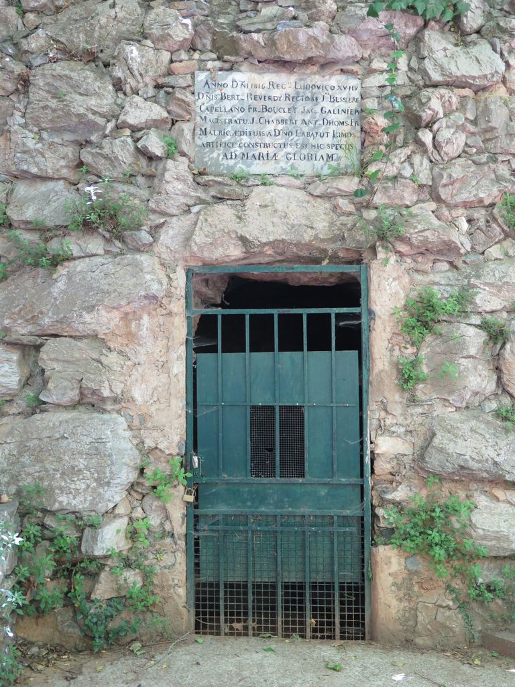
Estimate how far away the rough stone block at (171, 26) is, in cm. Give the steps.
Edges: (143, 28), (193, 28)
Real size ≈ 31.3 cm
Size in the image = 193 - 143 = 50 px
Focal length ≈ 610 px
Depth = focal length * real size / size in the image = 610 * 31.3 / 50 = 381.9 cm
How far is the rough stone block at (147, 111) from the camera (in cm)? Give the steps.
Edges: (117, 121), (171, 121)
Real size ≈ 33.7 cm
Size in the image = 171 - 117 = 54 px
Depth = focal length * real size / size in the image = 610 * 33.7 / 54 = 380.7 cm
